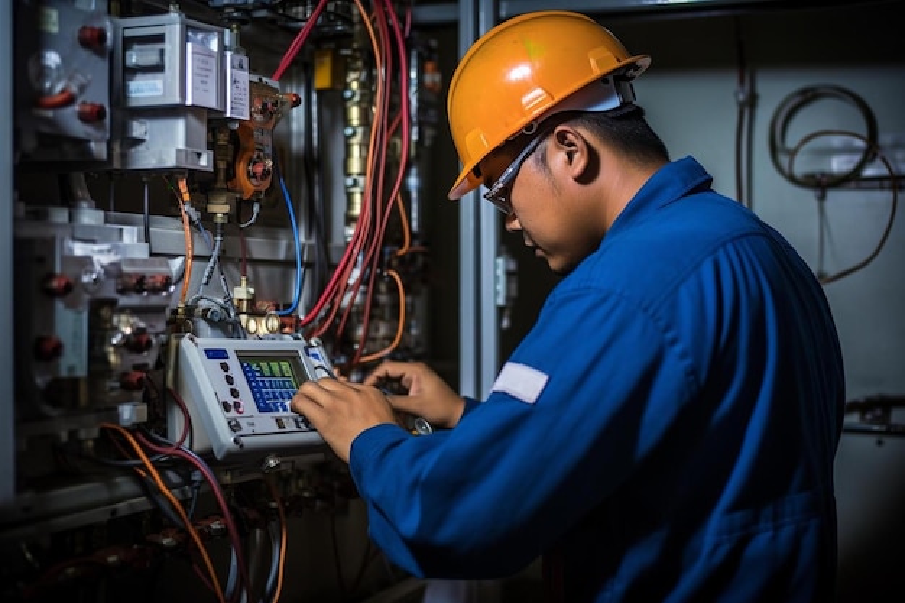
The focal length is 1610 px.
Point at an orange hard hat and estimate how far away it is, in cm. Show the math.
Position in the image: (532, 81)
Opposite edges: (450, 127), (615, 36)
Span in the image = sqrt((615 - 450)^2 + (127 - 36)^2) = 188 px
Actual span ≈ 22.5 cm
Distance from the camera = focal length * actual span / span in the image = 1610 * 22.5 / 188 = 192.7 cm
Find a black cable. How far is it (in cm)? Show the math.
Position in the image: (787, 151)
Opposite edges: (769, 151), (873, 116)
Span in the image = sqrt((873 - 769)^2 + (151 - 116)^2) = 110 px
Actual span ≈ 19.7 cm
Distance from the camera = focal length * actual span / span in the image = 1610 * 19.7 / 110 = 288.3 cm
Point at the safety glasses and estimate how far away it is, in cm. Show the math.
Position in the image: (511, 175)
Opposite edges: (493, 206), (545, 127)
Span in the image = sqrt((545 - 493)^2 + (206 - 127)^2) = 95 px
Actual span ≈ 11.3 cm
Distance from the camera = focal length * actual span / span in the image = 1610 * 11.3 / 95 = 191.5 cm
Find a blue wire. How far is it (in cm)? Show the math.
Position in the image: (297, 250)
Opposite edges: (278, 169), (294, 311)
Span in the image = sqrt((294 - 278)^2 + (311 - 169)^2) = 143 px
Actual span ≈ 19.7 cm
Distance from the camera = focal length * actual span / span in the image = 1610 * 19.7 / 143 = 221.8 cm
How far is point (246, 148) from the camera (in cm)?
210.0
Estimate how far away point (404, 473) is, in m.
1.689
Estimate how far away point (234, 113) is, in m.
1.995
